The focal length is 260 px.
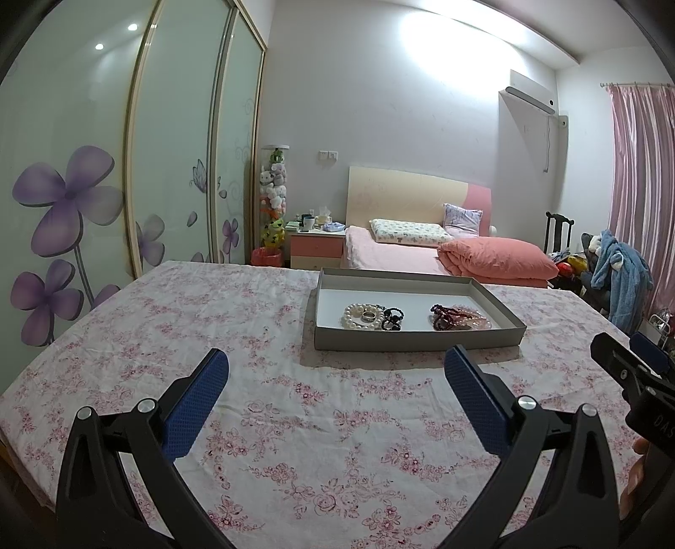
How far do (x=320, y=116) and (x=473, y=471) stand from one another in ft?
8.285

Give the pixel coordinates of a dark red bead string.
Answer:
[442, 317]

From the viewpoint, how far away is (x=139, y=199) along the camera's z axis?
31.50 inches

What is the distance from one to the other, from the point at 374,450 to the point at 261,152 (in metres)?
2.413

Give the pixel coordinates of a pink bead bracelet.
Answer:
(473, 318)

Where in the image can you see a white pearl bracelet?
(359, 318)

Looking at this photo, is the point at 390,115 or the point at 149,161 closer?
the point at 149,161

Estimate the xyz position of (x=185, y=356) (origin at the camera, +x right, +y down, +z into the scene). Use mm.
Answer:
(-187, 102, 273)

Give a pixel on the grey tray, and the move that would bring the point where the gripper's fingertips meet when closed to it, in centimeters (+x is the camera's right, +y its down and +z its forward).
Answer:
[416, 340], offset (10.2, 5.0, 18.6)

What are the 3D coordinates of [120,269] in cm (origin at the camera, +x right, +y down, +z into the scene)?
(-77.6, -1.7, 69.8)

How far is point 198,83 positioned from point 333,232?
5.063 feet

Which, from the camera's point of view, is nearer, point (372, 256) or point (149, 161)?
point (149, 161)

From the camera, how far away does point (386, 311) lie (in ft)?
1.327

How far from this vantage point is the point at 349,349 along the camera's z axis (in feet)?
1.049

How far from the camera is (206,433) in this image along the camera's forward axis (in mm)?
181

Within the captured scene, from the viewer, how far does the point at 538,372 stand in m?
0.271

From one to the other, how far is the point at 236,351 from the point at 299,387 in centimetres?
9.9

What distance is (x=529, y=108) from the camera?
1937 mm

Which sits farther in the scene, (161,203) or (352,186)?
(352,186)

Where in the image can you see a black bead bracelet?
(392, 319)

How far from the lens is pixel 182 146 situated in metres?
1.059

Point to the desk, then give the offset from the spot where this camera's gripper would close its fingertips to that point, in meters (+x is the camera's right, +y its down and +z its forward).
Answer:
(262,422), offset (-0.069, 0.103, 0.076)

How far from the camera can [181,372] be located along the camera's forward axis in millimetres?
247
